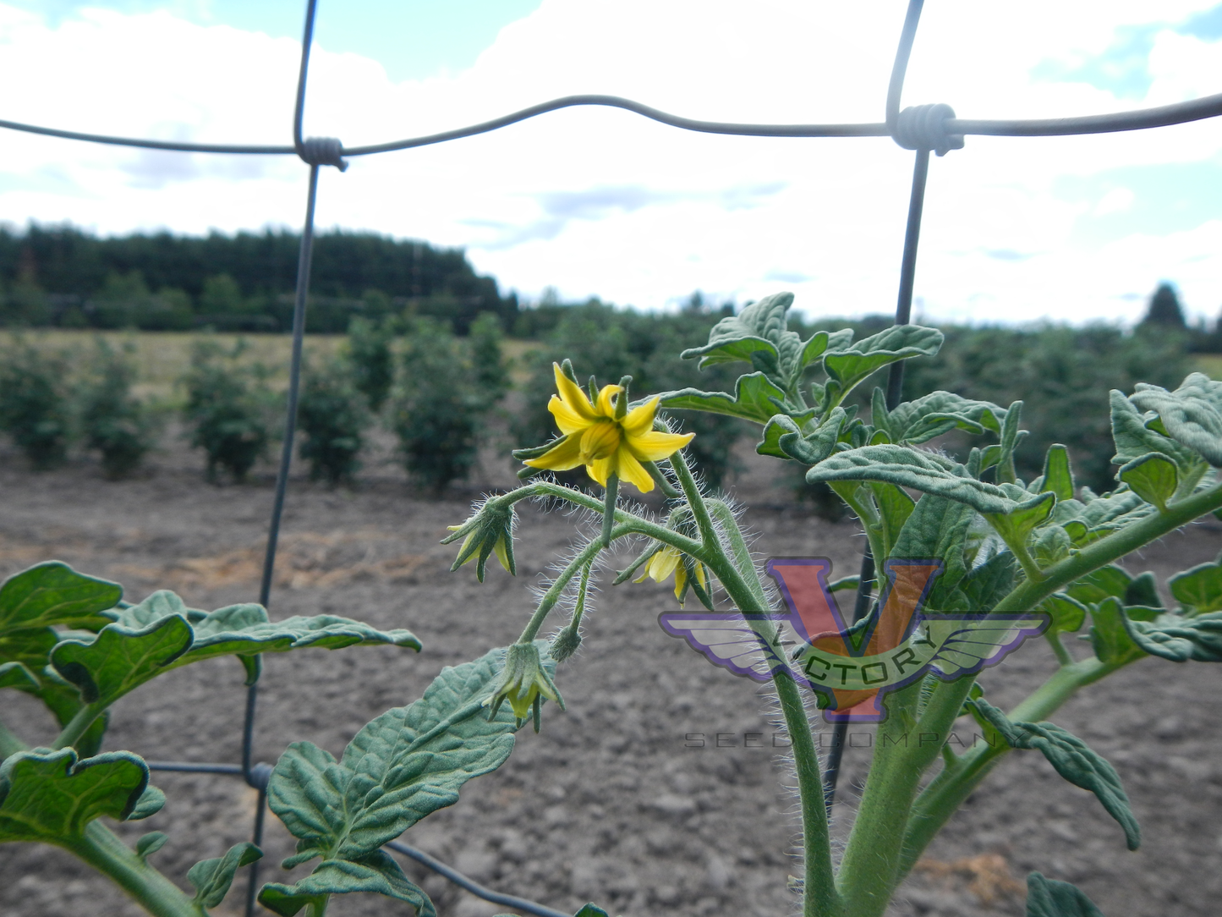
Q: What's the distance to the yellow tomato flower @ (605,436) from the camera position? Roughly is fine.
A: Maybe 17 centimetres.
